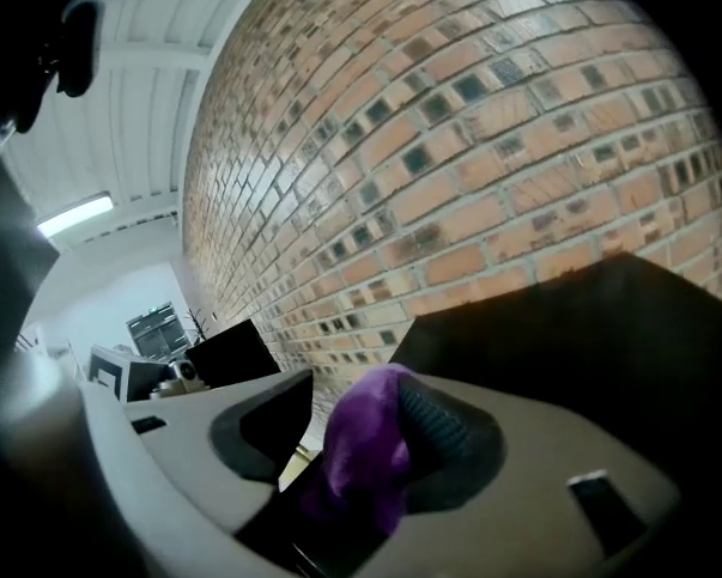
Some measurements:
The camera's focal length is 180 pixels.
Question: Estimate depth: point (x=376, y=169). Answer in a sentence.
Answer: Looking through the camera, point (x=376, y=169) is about 0.297 metres away.

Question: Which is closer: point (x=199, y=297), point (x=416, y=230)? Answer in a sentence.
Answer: Out of point (x=199, y=297) and point (x=416, y=230), closest to the camera is point (x=416, y=230).

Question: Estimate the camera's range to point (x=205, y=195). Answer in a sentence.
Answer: Along the camera's viewing axis, point (x=205, y=195) is 0.770 metres out.

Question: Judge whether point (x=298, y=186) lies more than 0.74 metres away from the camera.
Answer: no

